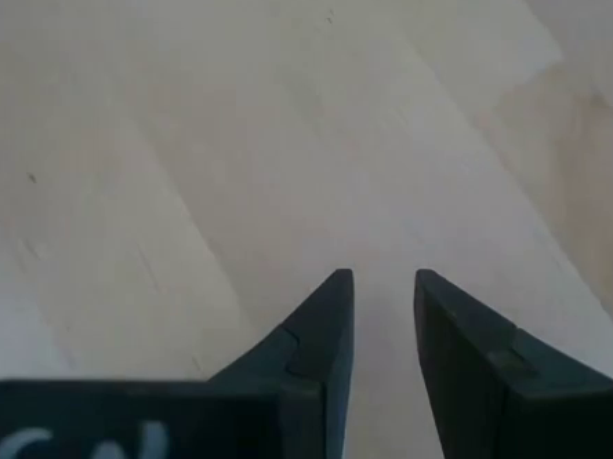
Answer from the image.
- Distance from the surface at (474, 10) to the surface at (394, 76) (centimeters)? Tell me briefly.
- Around 4 centimetres.
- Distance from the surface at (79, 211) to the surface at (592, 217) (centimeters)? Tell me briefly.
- Around 16 centimetres.
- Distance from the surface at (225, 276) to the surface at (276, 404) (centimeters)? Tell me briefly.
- Around 10 centimetres.
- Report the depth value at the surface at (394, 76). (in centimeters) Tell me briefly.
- Maybe 16 centimetres.
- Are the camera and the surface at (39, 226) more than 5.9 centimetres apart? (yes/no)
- yes
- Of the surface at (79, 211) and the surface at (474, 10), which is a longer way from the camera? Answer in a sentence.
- The more distant is the surface at (474, 10).
